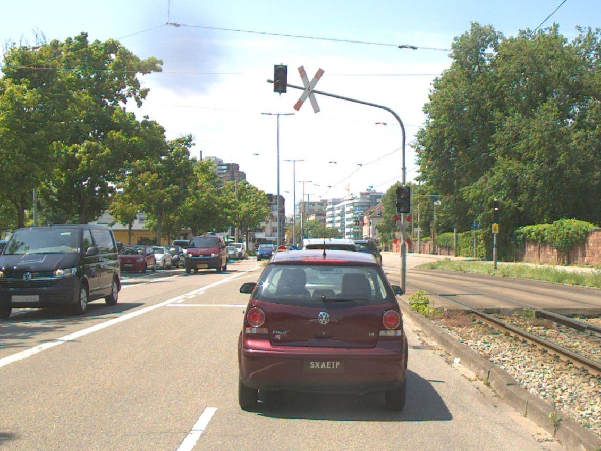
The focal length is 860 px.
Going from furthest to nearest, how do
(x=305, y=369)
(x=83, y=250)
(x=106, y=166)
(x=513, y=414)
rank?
(x=106, y=166) → (x=83, y=250) → (x=513, y=414) → (x=305, y=369)

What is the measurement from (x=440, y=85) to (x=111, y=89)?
2890cm

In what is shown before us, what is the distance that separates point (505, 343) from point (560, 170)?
5184 cm

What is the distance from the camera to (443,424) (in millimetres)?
7495

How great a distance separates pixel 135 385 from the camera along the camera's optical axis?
369 inches

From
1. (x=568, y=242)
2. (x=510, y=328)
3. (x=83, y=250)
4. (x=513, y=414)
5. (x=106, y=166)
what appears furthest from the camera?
(x=568, y=242)

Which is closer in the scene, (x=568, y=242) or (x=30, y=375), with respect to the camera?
(x=30, y=375)

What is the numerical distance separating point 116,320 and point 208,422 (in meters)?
9.98

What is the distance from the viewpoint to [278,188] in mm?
60398

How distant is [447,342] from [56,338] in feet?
20.4

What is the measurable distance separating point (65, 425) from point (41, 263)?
479 inches

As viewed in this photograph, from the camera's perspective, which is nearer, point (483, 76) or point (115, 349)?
point (115, 349)

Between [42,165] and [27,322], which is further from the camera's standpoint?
[42,165]

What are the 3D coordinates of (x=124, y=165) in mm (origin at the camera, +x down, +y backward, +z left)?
(-3364, -51383, 10427)

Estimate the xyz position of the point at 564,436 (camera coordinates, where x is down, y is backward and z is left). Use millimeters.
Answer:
(1670, -7018, -2192)

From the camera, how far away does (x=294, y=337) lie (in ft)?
24.7

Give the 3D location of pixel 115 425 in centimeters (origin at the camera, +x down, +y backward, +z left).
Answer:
(161, -731, 156)

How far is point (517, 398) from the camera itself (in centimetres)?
850

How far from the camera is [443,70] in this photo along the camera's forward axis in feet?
227

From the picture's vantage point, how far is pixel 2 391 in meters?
8.98

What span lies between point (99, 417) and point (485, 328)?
10.1 m

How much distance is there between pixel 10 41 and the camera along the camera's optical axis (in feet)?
124

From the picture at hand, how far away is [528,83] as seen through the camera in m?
63.7
